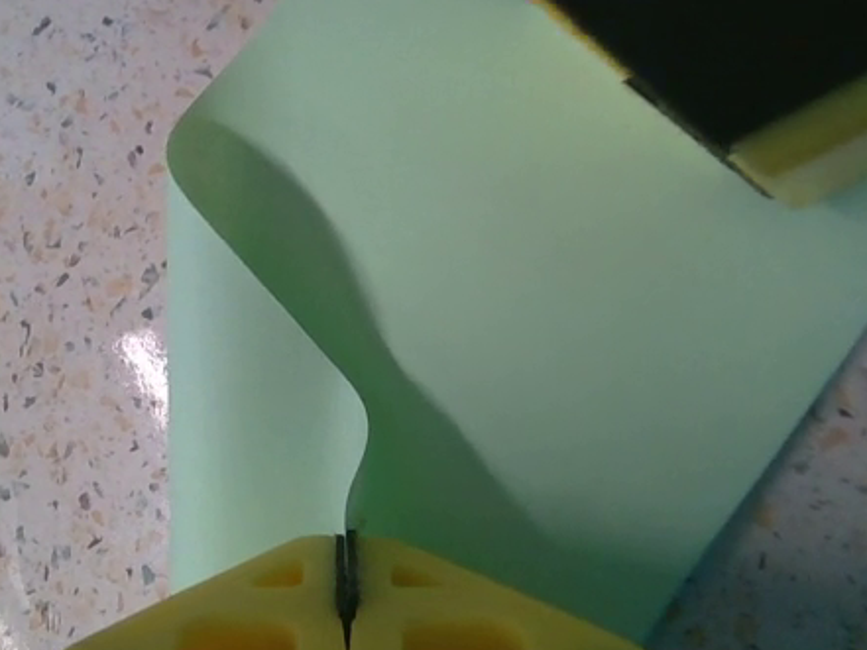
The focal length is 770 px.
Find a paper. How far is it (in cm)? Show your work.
Position in the image: (461, 262)
Endpoints: (173, 182), (775, 450)
Size in pixels = √((775 − 173)² + (450 − 182)²) = 659 px
Real size ≈ 9.2 cm
Distance from the camera = focal length × real size ÷ size in pixels = 770 × 9.2 ÷ 659 = 10.7 cm
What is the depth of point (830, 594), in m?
0.087
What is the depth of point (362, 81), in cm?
11.6
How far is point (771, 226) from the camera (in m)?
0.093
